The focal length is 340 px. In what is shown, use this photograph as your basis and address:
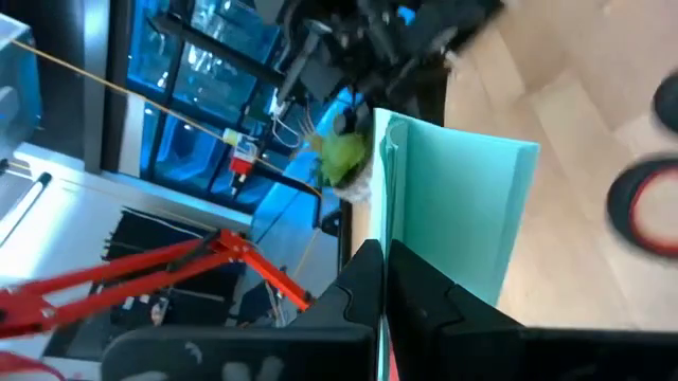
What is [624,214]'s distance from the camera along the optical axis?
26.6cm

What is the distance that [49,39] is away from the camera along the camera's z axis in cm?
273.9

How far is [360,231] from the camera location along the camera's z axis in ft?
2.040

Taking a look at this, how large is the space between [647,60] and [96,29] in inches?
137.13

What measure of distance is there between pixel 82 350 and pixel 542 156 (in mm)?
3169

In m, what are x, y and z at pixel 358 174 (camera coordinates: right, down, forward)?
(0.020, -0.024, 0.413)

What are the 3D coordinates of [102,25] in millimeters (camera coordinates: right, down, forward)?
(-1897, -1331, 2683)

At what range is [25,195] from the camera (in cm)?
339.6

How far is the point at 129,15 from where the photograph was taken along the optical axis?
9.096ft

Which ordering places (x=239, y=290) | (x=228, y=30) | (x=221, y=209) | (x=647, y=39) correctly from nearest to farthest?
(x=647, y=39) < (x=228, y=30) < (x=239, y=290) < (x=221, y=209)

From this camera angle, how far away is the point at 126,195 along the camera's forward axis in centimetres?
421.2

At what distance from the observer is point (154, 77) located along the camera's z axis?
3.237 meters

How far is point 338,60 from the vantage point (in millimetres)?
298

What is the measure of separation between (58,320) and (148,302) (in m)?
2.939

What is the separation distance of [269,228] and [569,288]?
4240 mm

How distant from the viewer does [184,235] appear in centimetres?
435.4

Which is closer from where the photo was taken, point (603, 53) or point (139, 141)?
point (603, 53)

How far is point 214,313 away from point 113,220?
166.1 cm

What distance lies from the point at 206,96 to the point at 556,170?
3.621m

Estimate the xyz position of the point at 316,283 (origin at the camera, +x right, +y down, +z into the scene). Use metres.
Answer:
(-0.200, 0.687, 2.648)

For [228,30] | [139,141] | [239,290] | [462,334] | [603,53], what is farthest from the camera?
[239,290]

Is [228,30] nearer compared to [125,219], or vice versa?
[228,30]

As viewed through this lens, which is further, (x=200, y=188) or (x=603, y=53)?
(x=200, y=188)
